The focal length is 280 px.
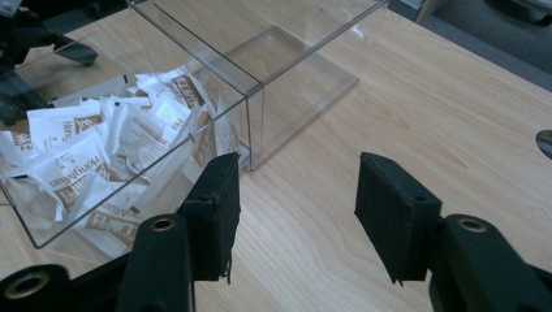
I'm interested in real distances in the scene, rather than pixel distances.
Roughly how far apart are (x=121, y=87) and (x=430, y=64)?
380 mm

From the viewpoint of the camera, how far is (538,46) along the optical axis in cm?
139.5

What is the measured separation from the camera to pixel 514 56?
1351 millimetres

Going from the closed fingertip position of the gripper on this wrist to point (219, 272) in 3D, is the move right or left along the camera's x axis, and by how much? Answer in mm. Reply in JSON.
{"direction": "left", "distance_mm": 24}

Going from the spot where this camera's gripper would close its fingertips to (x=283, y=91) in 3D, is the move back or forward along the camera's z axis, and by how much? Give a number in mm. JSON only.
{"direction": "forward", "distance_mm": 115}

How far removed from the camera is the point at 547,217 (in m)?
0.27

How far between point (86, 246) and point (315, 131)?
0.23 metres

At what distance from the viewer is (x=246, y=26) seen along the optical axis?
376mm

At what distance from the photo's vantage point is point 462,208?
0.27 metres

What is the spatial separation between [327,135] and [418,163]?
10.0cm

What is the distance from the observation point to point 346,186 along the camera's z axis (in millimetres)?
281

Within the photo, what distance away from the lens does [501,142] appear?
317mm

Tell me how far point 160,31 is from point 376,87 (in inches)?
9.96

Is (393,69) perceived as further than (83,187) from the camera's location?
Yes

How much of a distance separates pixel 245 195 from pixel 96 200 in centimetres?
12.2

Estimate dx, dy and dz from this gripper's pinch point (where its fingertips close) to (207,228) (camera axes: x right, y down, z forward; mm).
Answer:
(-26, 12, -40)

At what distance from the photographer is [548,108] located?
0.35 m

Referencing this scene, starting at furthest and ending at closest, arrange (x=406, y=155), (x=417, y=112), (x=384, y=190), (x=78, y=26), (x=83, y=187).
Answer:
(x=78, y=26), (x=417, y=112), (x=406, y=155), (x=83, y=187), (x=384, y=190)

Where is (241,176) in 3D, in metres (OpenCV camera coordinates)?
(-0.034, 0.020, 0.283)

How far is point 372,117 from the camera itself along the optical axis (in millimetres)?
329

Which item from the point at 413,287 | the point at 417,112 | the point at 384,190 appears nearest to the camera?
the point at 384,190

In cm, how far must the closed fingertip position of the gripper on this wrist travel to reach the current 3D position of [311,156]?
18.8

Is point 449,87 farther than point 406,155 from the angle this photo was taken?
Yes

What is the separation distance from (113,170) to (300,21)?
0.29 metres

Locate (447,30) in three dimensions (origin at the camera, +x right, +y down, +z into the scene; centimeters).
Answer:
(87.9, -64.2, 143.8)

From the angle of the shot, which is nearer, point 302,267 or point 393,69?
point 302,267

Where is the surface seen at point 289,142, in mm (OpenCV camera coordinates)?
(15, -14, 307)
